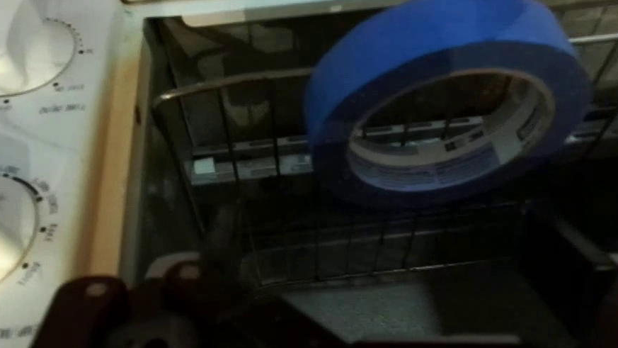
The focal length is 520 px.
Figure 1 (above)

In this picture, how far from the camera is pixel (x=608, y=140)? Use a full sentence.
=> From the viewpoint of this photo, pixel (x=608, y=140) is 0.283 meters away.
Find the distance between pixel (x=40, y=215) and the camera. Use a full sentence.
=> Seen from the camera, pixel (x=40, y=215) lies at a depth of 0.146 meters.
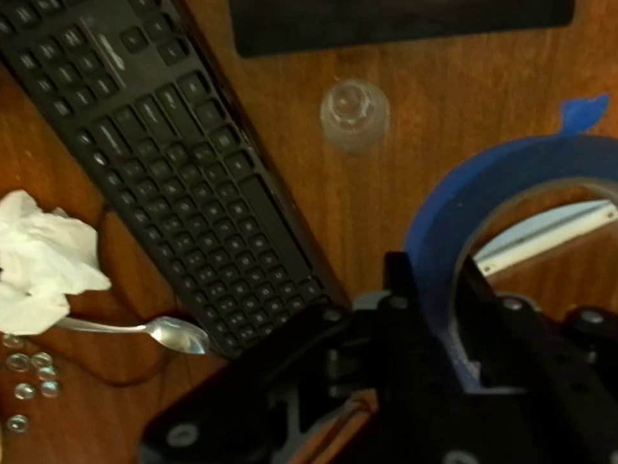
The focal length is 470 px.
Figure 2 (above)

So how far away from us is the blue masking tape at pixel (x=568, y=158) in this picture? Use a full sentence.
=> The picture puts the blue masking tape at pixel (x=568, y=158) at a depth of 0.141 meters.
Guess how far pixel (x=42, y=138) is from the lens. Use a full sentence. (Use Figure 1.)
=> The distance from the camera to pixel (x=42, y=138) is 0.162 meters.
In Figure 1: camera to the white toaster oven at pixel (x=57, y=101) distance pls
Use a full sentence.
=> The camera depth at the white toaster oven at pixel (x=57, y=101) is 0.171 meters.
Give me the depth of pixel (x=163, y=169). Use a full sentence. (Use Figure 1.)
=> The range from the camera to pixel (x=163, y=169) is 0.209 meters.
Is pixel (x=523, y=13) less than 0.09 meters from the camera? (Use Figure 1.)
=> No
